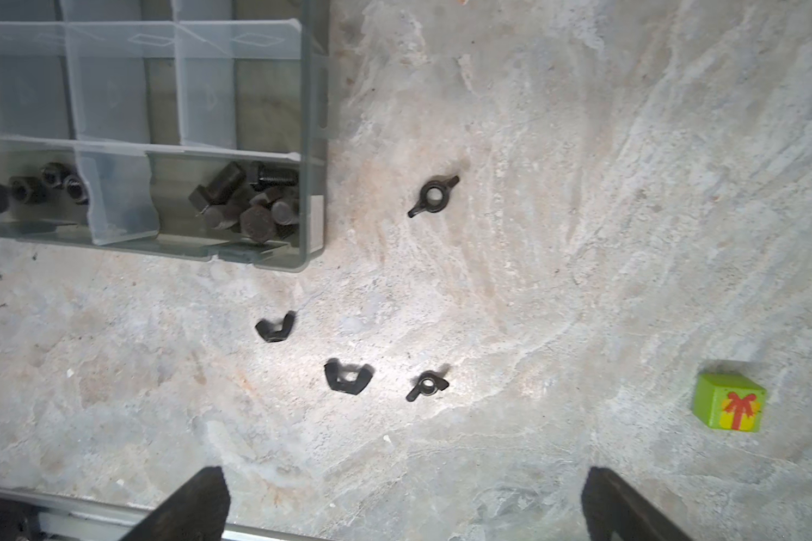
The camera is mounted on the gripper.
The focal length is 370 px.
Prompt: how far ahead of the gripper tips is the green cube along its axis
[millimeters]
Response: 118 mm

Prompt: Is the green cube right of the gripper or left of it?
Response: Right

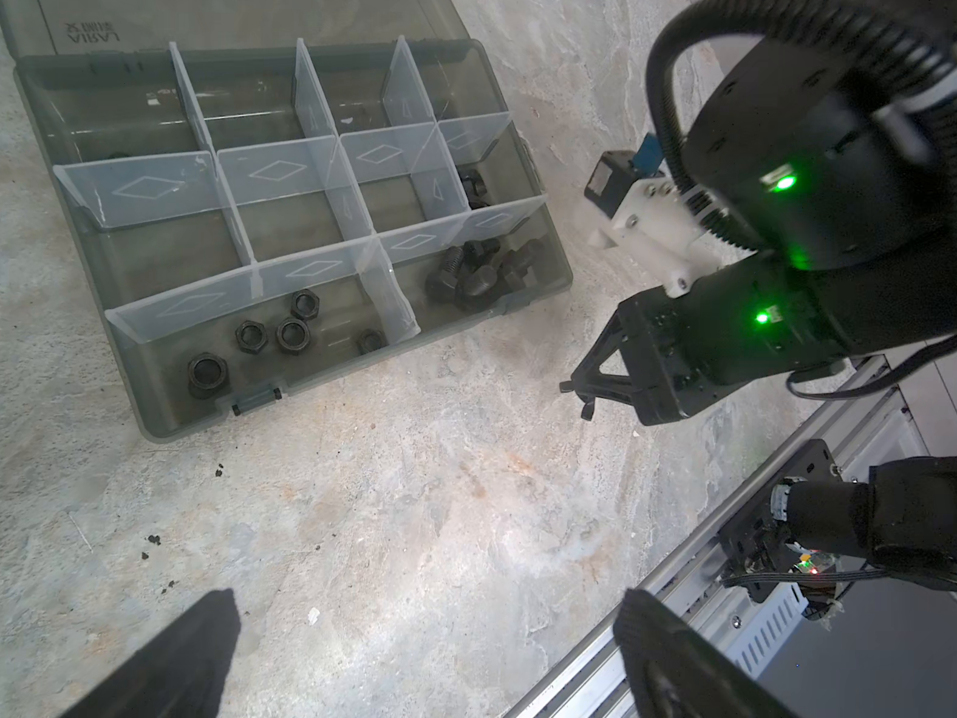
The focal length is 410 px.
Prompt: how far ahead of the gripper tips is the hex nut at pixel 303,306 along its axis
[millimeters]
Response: 206 mm

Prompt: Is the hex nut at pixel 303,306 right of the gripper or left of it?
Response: Left

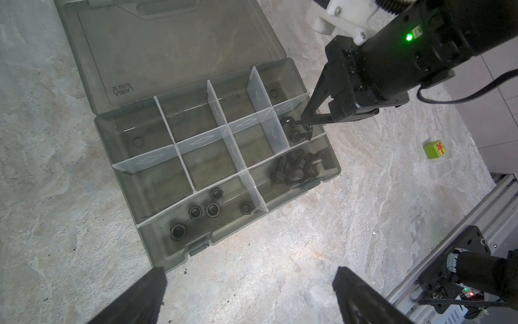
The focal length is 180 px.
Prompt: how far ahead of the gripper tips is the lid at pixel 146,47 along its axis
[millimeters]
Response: 278 mm

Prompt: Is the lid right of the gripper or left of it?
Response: Left

